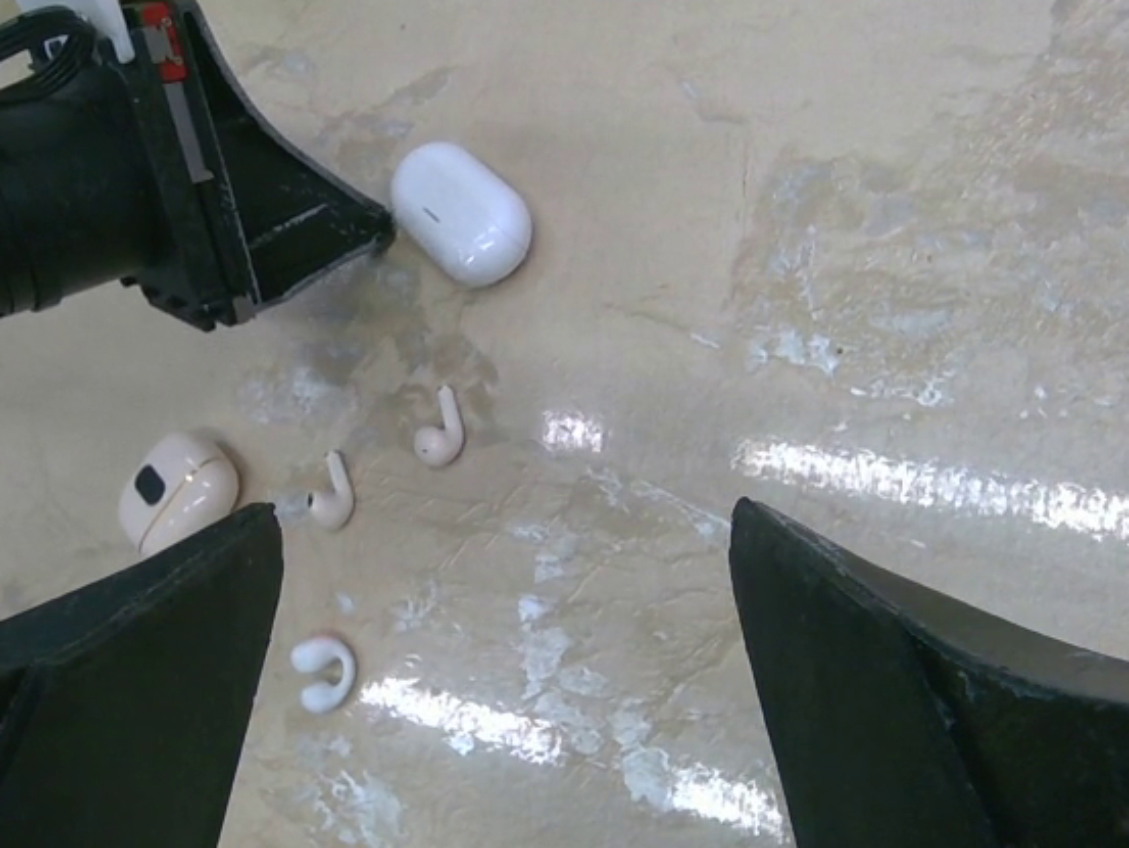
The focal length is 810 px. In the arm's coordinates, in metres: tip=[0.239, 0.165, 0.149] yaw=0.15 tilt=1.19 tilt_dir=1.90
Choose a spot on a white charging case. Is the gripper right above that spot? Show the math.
White charging case: pixel (456, 207)
Spot straight below the gripper: (664, 578)
Offset right in the picture ≈ -0.064 m
Offset up in the picture ≈ 0.136 m
Picture right, in the arm's axes = (cos(yaw), sin(yaw)) = (cos(0.15), sin(0.15)) = (0.989, 0.149)
Picture up, in the arm's axes = (-sin(yaw), cos(yaw)) = (-0.149, 0.989)
Move = offset right × picture right + offset up × picture up = -0.064 × (0.989, 0.149) + 0.136 × (-0.149, 0.989) = (-0.084, 0.125) m
Goal = tip + move = (0.239, 0.165) + (-0.084, 0.125) = (0.155, 0.290) m
Distance to move = √((-0.084)² + 0.125²) = 0.151 m
Lined up (within 0.02 m)? 0.151 ≥ 0.02, so no
